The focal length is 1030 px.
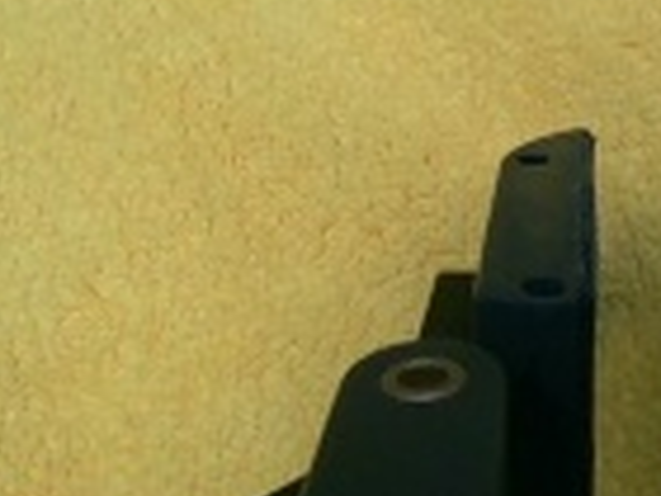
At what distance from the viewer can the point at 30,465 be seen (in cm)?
10.3

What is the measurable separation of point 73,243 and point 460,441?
6.1 centimetres

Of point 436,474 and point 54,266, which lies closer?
point 436,474

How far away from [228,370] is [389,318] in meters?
0.016

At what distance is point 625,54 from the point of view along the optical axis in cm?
10.4

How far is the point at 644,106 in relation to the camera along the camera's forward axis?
0.100m

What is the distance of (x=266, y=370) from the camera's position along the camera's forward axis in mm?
101

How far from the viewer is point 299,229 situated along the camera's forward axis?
0.347 ft

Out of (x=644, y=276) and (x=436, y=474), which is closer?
(x=436, y=474)

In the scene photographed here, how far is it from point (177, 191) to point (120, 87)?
17mm

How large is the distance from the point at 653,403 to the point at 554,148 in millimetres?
24

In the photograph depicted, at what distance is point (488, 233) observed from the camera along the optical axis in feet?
0.253

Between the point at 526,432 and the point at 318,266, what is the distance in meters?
0.037

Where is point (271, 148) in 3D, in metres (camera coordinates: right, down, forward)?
(-0.006, -0.010, 0.110)

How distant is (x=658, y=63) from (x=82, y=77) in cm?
6.4

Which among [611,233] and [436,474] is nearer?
[436,474]

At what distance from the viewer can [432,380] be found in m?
0.068

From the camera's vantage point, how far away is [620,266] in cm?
9.4

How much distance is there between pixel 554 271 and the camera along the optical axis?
71 mm

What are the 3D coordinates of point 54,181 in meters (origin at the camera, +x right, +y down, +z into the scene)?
(-0.027, -0.007, 0.116)

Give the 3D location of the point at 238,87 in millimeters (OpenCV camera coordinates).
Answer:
(-9, -18, 116)
